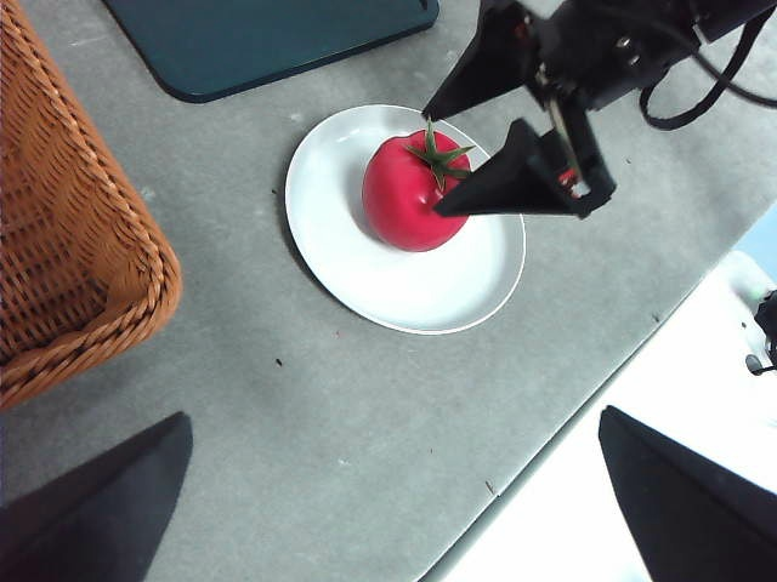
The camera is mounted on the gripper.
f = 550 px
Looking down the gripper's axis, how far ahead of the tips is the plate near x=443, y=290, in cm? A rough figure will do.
Around 27 cm.
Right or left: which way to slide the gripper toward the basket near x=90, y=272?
Left.
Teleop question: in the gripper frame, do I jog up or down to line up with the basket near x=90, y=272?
Down.
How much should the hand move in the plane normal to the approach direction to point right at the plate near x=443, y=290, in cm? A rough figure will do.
Right 3 cm / down 7 cm.
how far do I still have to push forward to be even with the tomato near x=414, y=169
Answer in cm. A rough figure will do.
Around 25 cm.
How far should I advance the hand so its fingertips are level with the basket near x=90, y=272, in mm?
Around 193 mm.
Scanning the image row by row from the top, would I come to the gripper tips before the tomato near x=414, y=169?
No.
